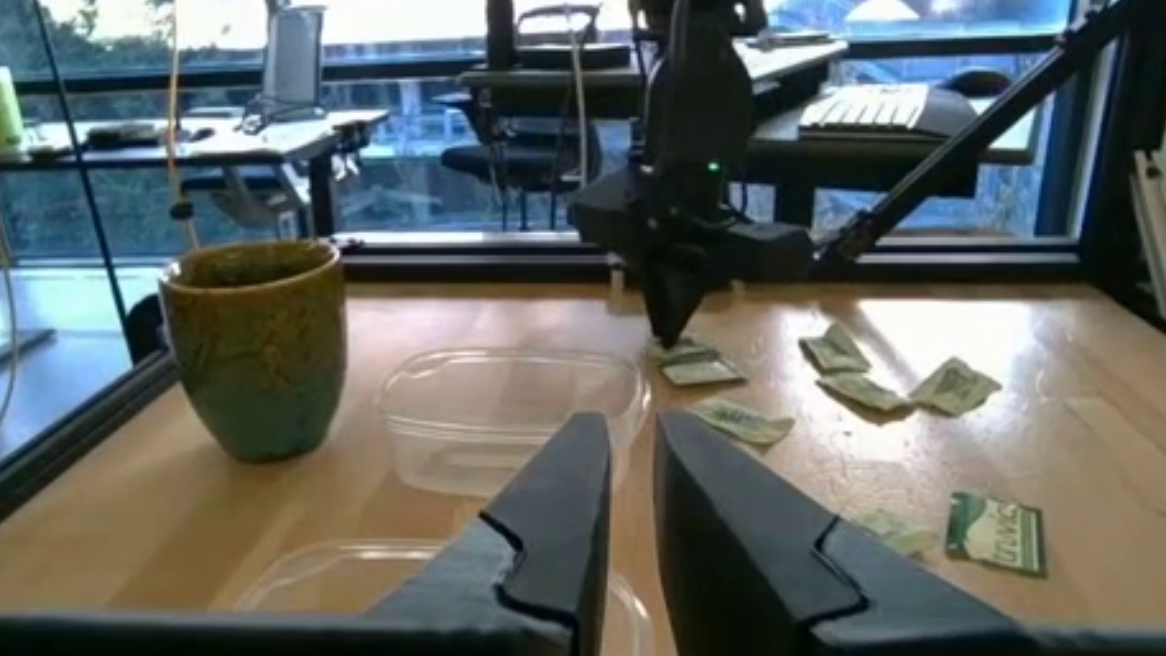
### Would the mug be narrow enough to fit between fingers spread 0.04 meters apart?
No

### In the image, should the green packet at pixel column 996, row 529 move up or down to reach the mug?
Up

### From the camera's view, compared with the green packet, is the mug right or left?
Left

